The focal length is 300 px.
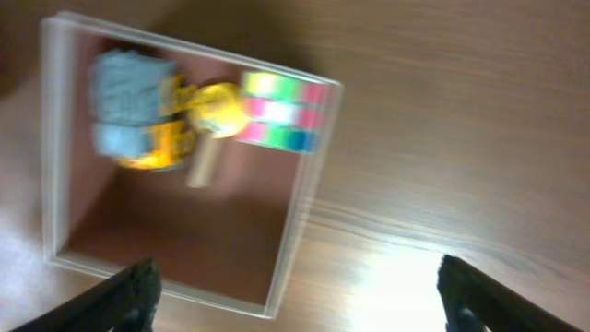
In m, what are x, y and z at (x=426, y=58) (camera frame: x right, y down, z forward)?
(0.121, -0.096, 0.269)

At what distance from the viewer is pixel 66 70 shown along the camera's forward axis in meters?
0.215

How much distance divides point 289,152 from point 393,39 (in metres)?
0.142

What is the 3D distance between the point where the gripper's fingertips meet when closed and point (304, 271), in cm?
25.1

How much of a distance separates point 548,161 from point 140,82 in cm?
36.8

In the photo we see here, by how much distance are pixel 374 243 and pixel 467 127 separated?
146 mm

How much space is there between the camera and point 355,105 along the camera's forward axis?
284 millimetres

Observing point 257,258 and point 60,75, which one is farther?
point 257,258

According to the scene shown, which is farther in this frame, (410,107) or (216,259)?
(216,259)

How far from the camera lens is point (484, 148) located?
283 millimetres

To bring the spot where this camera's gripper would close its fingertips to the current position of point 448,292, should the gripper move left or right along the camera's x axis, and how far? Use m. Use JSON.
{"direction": "right", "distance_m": 0.045}

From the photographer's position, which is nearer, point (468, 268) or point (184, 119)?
point (468, 268)

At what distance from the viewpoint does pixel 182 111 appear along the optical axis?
28.3 cm

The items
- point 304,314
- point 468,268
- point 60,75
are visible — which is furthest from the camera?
point 304,314

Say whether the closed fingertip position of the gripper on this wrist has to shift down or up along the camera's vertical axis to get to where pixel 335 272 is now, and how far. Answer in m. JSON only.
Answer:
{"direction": "down", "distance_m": 0.083}

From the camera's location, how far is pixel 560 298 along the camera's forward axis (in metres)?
0.312

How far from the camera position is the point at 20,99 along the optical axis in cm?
31.3

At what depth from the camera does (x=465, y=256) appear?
12.22 inches

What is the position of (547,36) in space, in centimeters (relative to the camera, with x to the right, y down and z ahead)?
(22.0, -11.1, 25.6)

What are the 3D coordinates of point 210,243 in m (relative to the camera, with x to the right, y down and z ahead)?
(-0.091, 0.088, 0.332)

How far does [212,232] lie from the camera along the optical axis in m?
0.328

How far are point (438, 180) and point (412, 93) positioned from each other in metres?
0.089

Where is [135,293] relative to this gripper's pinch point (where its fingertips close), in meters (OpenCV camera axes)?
(-0.044, 0.002, -0.011)

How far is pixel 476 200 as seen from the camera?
0.968 feet

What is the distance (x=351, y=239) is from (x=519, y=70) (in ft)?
0.725

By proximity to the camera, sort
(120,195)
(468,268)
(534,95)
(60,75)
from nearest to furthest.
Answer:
(468,268), (60,75), (534,95), (120,195)

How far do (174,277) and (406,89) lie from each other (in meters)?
0.285
